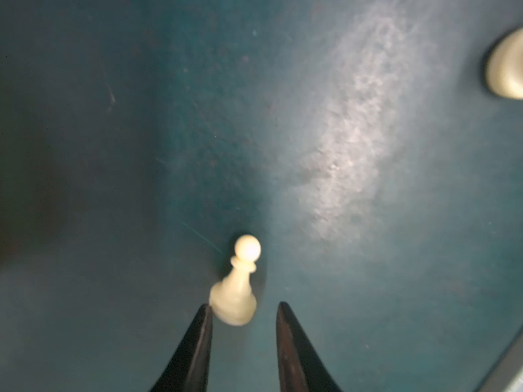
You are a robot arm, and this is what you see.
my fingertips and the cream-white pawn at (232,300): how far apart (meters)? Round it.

0.01 m.

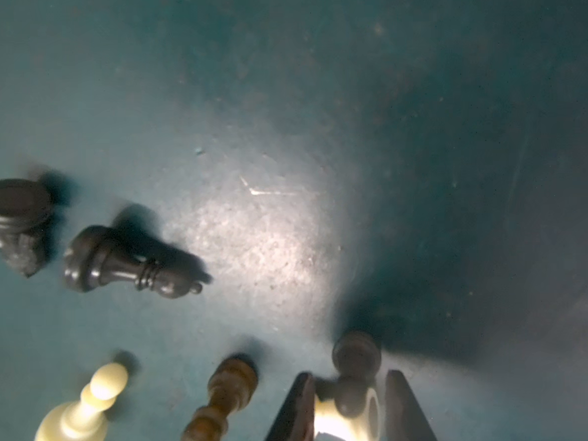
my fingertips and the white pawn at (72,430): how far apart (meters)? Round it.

0.11 m.

